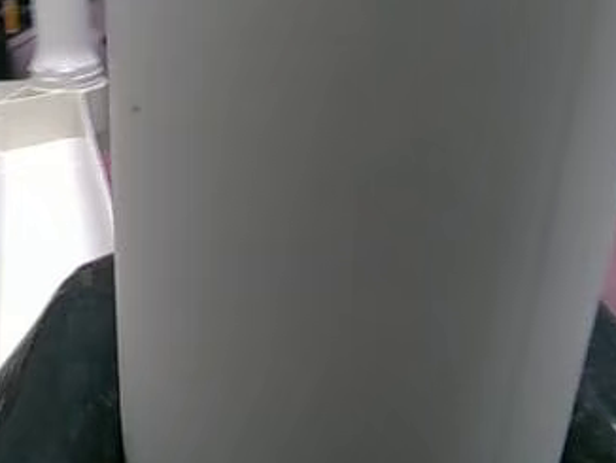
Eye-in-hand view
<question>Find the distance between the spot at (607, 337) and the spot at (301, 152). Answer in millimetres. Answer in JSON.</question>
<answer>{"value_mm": 34}</answer>
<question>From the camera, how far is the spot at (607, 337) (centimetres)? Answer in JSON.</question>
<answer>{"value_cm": 6.8}</answer>
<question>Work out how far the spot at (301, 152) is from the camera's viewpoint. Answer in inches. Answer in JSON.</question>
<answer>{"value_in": 2.0}</answer>
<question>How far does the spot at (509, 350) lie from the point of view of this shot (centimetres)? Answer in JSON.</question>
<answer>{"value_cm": 5.4}</answer>
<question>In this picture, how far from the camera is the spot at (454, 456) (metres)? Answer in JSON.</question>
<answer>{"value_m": 0.055}</answer>
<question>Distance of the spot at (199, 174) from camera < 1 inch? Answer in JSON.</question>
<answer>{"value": false}</answer>
